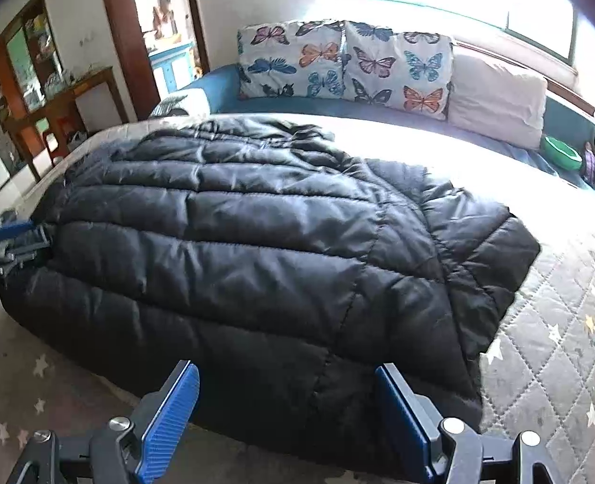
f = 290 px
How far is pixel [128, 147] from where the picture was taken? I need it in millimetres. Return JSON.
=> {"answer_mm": 251}
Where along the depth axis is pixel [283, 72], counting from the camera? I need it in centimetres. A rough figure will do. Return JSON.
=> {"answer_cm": 124}
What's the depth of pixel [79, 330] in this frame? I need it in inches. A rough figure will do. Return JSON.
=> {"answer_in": 5}
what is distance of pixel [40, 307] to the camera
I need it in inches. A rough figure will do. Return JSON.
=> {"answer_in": 6}
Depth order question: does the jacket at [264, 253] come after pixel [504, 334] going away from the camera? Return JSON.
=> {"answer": false}
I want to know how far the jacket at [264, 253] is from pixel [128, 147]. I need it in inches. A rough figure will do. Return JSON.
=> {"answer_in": 8}
